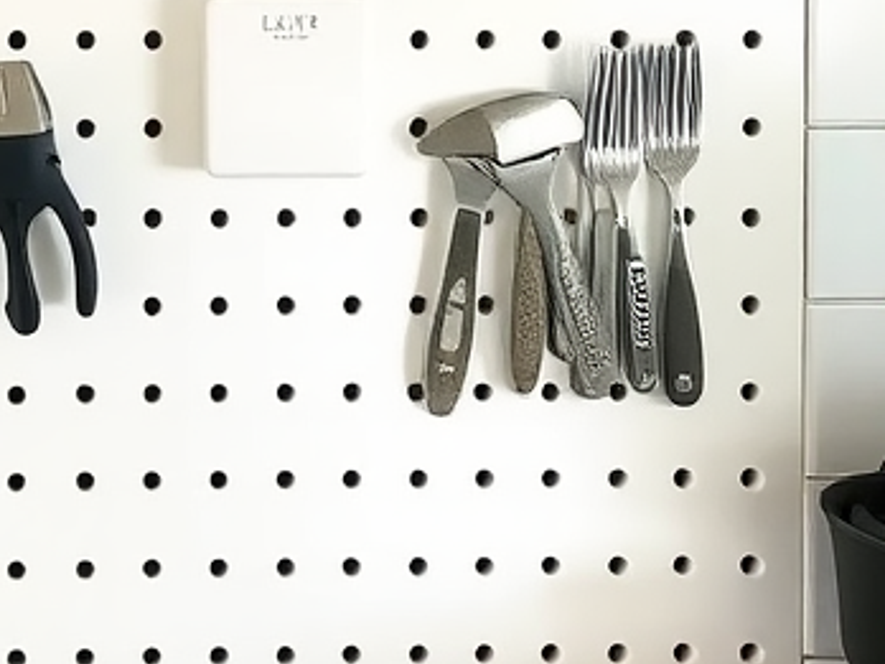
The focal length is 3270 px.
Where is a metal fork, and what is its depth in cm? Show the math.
Position in the image: (672, 171)
Endpoints: (670, 44), (682, 405)
Apparent size = sqrt((682 - 670)^2 + (405 - 44)^2) = 361 px
True size: about 18.7 cm
Distance from the camera = focal length * true size / apparent size = 3270 * 18.7 / 361 = 169.4 cm
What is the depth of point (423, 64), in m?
1.708
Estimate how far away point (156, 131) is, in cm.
170.4
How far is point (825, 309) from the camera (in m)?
1.722
